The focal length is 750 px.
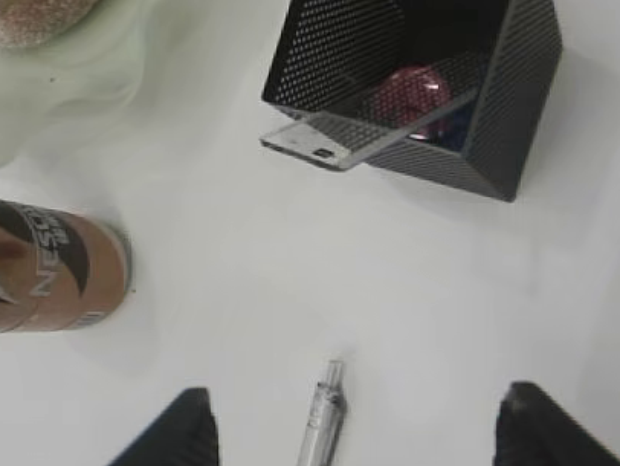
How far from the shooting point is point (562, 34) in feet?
1.042

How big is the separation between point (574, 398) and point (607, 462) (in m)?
0.228

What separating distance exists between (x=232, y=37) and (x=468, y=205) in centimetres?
14.9

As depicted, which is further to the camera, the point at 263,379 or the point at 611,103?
the point at 263,379

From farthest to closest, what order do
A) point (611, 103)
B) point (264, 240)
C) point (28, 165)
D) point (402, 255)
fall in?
point (28, 165), point (264, 240), point (402, 255), point (611, 103)

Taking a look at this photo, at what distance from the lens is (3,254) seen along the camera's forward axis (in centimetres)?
31.7

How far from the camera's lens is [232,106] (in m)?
0.379

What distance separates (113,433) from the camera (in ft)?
1.264

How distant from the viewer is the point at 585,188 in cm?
30.8

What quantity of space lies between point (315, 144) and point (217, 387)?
0.189 metres

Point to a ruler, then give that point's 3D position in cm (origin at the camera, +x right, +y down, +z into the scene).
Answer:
(353, 136), at (1.2, -2.8, 21.4)

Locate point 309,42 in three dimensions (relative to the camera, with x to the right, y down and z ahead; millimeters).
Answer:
(0, -67, 265)

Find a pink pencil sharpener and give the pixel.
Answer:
(405, 90)

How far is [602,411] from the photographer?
0.297 metres

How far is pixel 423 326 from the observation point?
32.9 centimetres

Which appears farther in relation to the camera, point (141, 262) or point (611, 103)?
point (141, 262)

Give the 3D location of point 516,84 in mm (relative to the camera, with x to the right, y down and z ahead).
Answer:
(72, -51, 257)

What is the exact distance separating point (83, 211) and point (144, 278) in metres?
0.054

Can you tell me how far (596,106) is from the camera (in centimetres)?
30.9
